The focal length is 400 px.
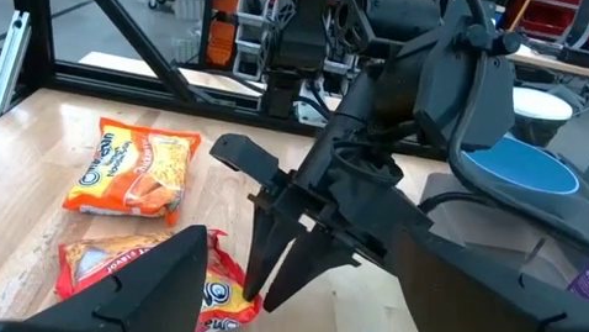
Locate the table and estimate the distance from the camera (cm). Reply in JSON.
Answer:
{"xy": [327, 330], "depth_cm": 32.9}

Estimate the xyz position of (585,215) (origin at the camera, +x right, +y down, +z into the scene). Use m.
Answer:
(0.319, 0.054, 0.460)

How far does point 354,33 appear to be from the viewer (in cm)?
28.9

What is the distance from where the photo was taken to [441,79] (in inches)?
8.87

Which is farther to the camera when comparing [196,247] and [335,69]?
[335,69]

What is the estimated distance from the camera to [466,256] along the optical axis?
0.085 m

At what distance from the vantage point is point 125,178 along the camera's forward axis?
1.240ft

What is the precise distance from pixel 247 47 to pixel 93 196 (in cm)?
192.2

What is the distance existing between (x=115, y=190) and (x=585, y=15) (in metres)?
4.594

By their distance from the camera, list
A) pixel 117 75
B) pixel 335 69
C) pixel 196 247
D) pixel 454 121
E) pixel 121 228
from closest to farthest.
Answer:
pixel 196 247, pixel 454 121, pixel 121 228, pixel 117 75, pixel 335 69

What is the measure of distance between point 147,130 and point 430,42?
13.18 inches

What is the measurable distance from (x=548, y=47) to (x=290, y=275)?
96.81 inches

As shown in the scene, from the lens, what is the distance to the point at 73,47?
2.716 metres

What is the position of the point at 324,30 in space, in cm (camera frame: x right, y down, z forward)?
(3.8, -17.7, 52.7)

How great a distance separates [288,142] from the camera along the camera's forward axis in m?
0.590

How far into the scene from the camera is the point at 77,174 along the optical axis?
1.372 ft

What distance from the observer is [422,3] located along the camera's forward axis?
11.73 inches

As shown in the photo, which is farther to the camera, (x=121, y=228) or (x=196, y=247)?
(x=121, y=228)
